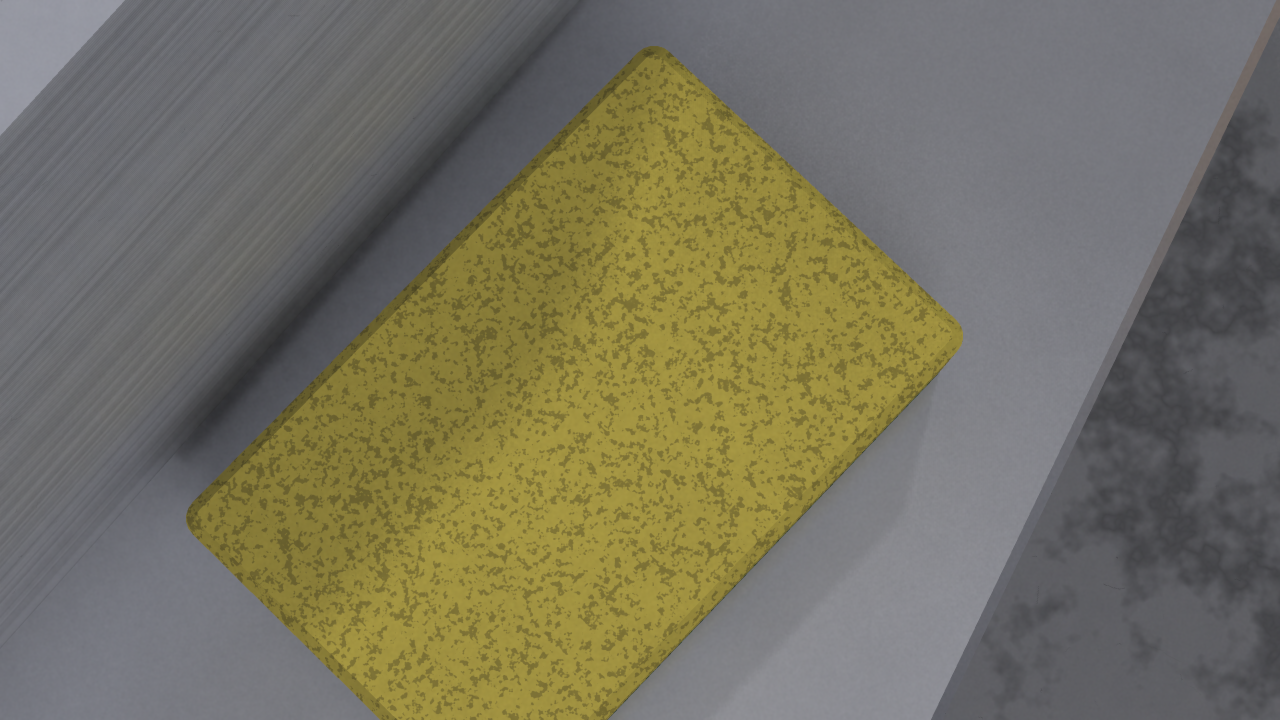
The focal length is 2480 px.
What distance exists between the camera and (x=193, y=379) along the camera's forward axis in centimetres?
40.0

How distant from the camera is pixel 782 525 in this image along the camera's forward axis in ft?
1.288

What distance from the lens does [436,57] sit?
15.08 inches

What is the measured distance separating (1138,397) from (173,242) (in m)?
0.798

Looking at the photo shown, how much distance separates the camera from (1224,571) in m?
1.073

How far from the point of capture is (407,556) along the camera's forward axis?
0.391 meters

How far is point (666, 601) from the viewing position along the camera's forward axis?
390 millimetres

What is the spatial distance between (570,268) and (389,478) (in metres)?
0.044

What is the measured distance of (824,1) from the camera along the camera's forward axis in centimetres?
43.7

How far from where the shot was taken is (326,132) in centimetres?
36.2

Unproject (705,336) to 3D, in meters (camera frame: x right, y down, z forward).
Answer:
(0.010, -0.004, 0.396)

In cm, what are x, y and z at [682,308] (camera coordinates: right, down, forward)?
(0.7, -0.8, 39.6)

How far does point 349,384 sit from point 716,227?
64 mm

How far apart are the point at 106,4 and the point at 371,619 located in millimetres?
151

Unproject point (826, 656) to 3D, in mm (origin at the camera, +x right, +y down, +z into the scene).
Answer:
(32, 50, 420)

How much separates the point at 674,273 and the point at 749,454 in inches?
1.24

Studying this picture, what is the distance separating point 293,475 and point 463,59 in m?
0.072

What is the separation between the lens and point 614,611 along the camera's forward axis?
0.390 meters
